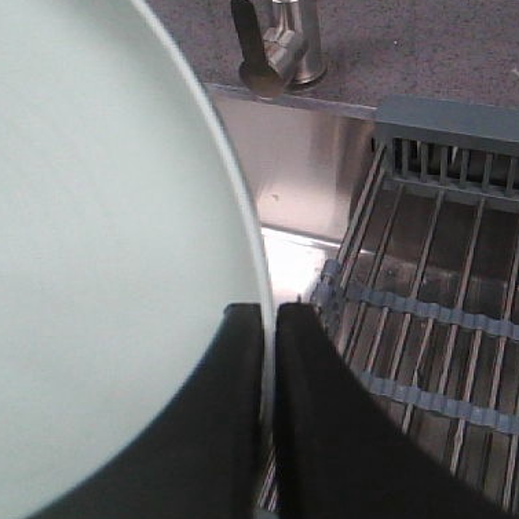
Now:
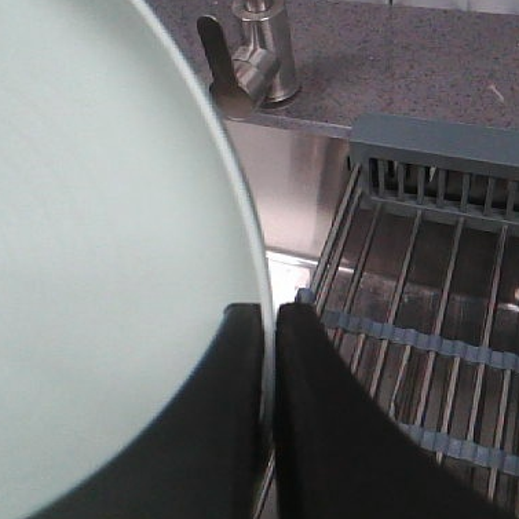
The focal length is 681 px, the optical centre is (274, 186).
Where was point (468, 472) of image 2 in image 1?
[487, 440]
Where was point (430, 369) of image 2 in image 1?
[452, 341]
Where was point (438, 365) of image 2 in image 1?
[460, 337]
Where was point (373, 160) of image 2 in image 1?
[397, 140]
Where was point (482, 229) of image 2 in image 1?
[503, 209]
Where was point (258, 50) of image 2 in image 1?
[287, 31]
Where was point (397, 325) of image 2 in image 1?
[420, 299]
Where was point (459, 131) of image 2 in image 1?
[482, 112]
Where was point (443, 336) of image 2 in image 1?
[466, 310]
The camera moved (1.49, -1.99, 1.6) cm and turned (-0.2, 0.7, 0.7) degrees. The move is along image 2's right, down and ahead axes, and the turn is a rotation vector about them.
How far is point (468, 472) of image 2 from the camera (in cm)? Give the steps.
Same point in image 1: (487, 440)
Lens distortion: small
With the camera's turn undone = (487, 440) rotated by (0.2, -0.7, -0.7) degrees = (481, 434)
Disparity in y = 434 - 472 = -38 px
Pixels from centre = 434 - 186 = 248 px
Depth = (focal length * move down - pixels from centre * move ahead) / disparity = (681 * (-1.99) - 248 * 1.6) / (-38) = (-1355.19 - 396.8) / (-38) = -1751.99 / (-38) = 46.1 cm
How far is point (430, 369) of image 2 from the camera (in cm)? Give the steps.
Same point in image 1: (452, 341)
Lens distortion: small
With the camera's turn undone = (452, 341) rotated by (0.2, -0.7, -0.7) degrees = (445, 336)
Disparity in y = 336 - 369 = -33 px
Pixels from centre = 336 - 186 = 150 px
Depth = (focal length * move down - pixels from centre * move ahead) / disparity = (681 * (-1.99) - 150 * 1.6) / (-33) = (-1355.19 - 240) / (-33) = -1595.19 / (-33) = 48.3 cm
